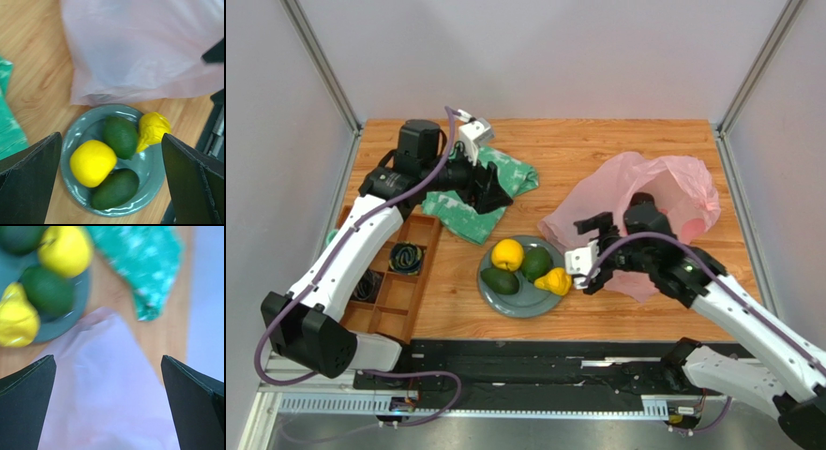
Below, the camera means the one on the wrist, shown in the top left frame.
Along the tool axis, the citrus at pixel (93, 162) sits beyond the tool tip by three inches.
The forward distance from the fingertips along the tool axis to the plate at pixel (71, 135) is five inches.
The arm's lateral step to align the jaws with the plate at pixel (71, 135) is three inches to the left.
